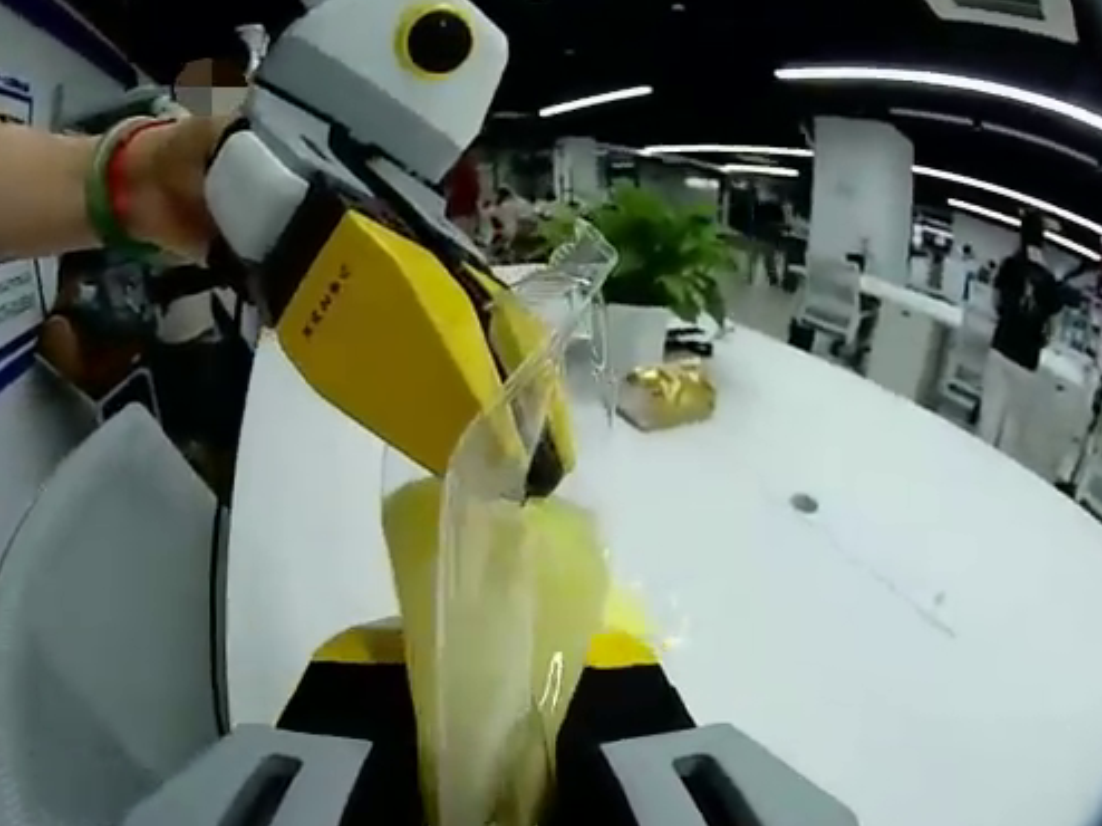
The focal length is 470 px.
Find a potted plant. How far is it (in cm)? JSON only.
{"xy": [674, 253], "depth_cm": 68.3}
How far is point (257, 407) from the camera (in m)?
0.718
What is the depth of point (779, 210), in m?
4.200
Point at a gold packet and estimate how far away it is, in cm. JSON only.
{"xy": [665, 396], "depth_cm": 60.9}
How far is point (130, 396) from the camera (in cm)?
145.0
